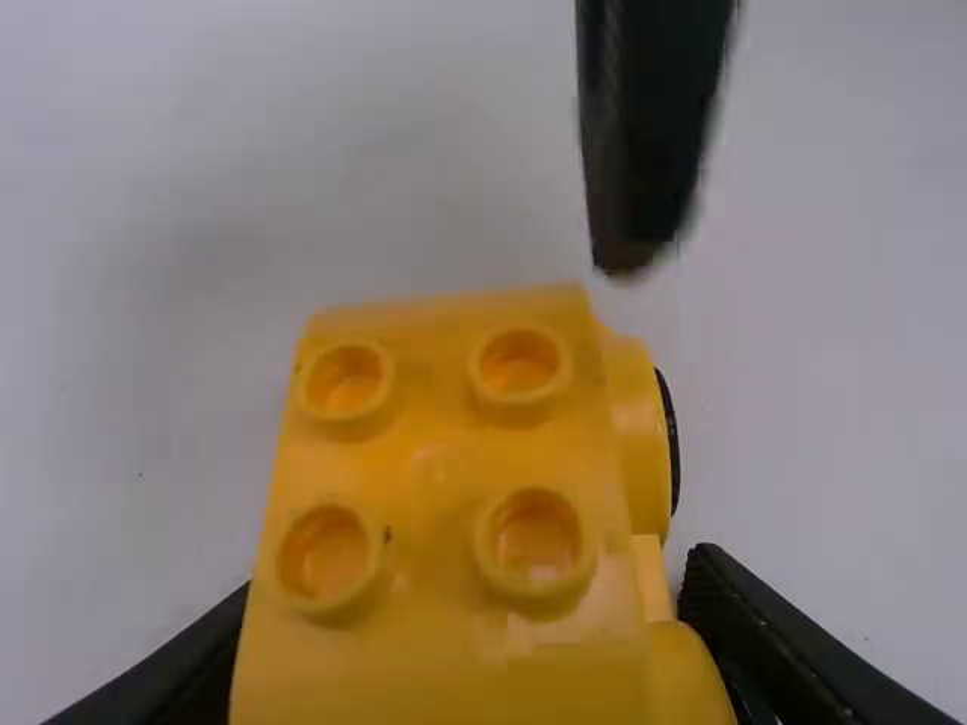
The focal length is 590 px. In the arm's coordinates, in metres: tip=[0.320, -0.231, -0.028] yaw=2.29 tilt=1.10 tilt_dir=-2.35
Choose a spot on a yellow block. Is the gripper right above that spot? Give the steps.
Yellow block: at (431, 529)
Going straight down, the gripper lands at: (499, 582)
Offset right in the picture ~ 0.001 m
Offset up in the picture ~ -0.010 m, ignoring height (the point only appears above the landing spot because of the viewpoint)
Picture right, in the arm's axes = (cos(yaw), sin(yaw)) = (cos(2.29), sin(2.29)) = (-0.659, 0.752)
Picture up, in the arm's axes = (-sin(yaw), cos(yaw)) = (-0.752, -0.659)
Move = offset right * picture right + offset up * picture up = 0.001 * (-0.659, 0.752) + (-0.010) * (-0.752, -0.659) = (0.007, 0.007) m
Goal = tip + move = (0.320, -0.231) + (0.007, 0.007) = (0.327, -0.224) m
Distance to move = sqrt(0.007**2 + 0.007**2) = 0.010 m
Lined up (within 0.02 m)? 0.010 < 0.02, so yes
